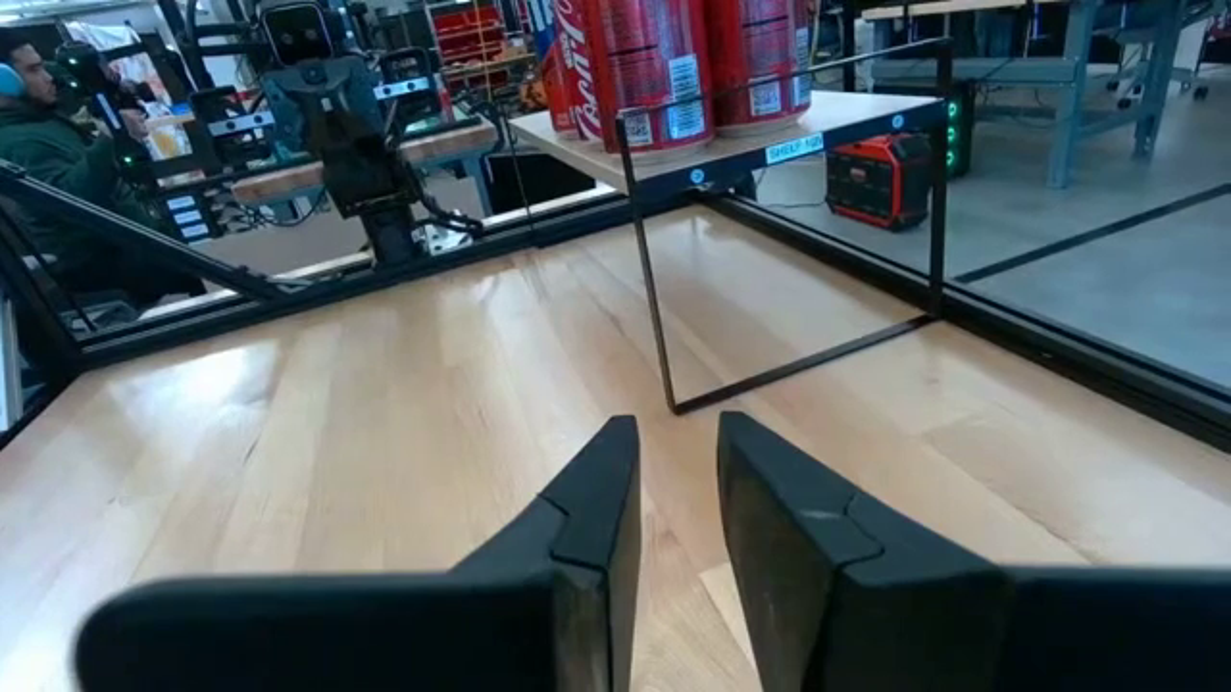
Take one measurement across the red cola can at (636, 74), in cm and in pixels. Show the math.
Physical span ≈ 6.1 cm
Edge pixels: (594, 81), (708, 65)
Apparent span = √((708 - 594)² + (81 - 65)²) = 115 px
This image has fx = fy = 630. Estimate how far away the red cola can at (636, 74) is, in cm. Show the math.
Depth = focal length × physical span / apparent span = 630 × 6.1 / 115 = 33.4 cm
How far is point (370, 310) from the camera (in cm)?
66.0
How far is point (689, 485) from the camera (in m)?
0.329
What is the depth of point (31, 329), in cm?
62.3
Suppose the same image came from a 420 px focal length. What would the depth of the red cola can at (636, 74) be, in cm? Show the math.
Depth = focal length × physical span / apparent span = 420 × 6.1 / 115 = 22.3 cm
